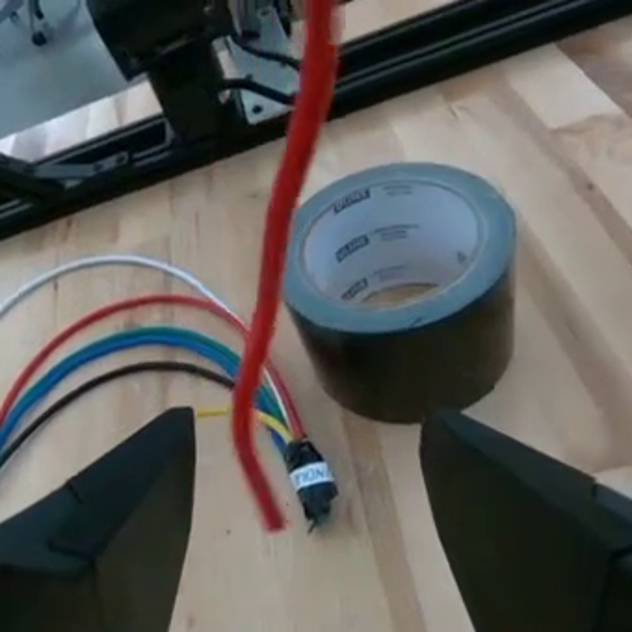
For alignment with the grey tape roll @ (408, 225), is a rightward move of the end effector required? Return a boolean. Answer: true
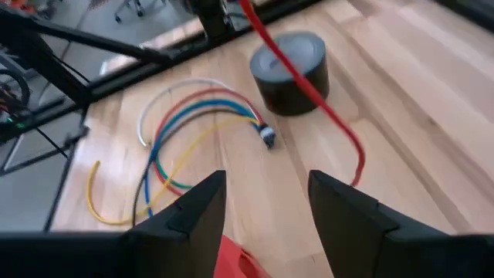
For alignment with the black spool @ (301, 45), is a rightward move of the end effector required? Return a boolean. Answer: true
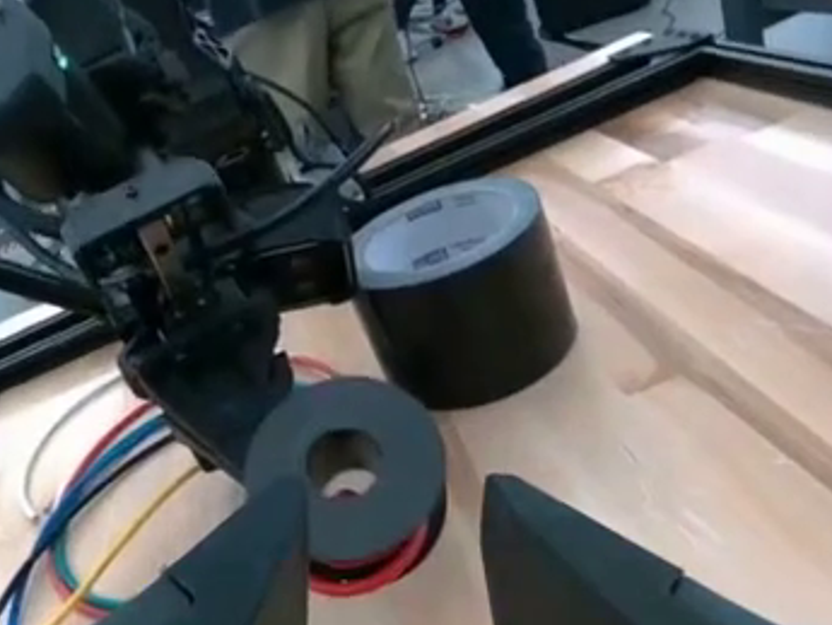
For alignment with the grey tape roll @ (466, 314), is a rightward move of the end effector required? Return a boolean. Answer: true
